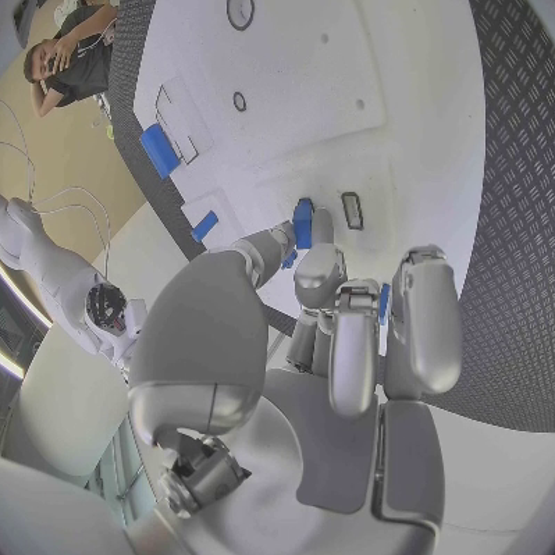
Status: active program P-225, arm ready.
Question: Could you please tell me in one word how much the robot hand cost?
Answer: Unknown

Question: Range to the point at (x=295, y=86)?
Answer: Roughly 8.4 cm.

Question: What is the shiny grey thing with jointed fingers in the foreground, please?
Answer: It is a robot hand.

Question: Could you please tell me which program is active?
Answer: Program P-225

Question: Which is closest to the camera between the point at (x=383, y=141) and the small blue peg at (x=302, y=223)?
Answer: The point at (x=383, y=141).

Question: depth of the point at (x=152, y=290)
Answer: Roughly 129.1 cm.

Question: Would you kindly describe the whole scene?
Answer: A silvery robot hand reaches over a pale work surface that has outlined shapes and several blue pieces on it. Another white robot arm is on the left, and a person in a dark shirt is in the background at the upper left. Dark textured material borders the work surface.

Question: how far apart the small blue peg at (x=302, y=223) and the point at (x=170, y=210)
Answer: Roughly 43.4 cm.

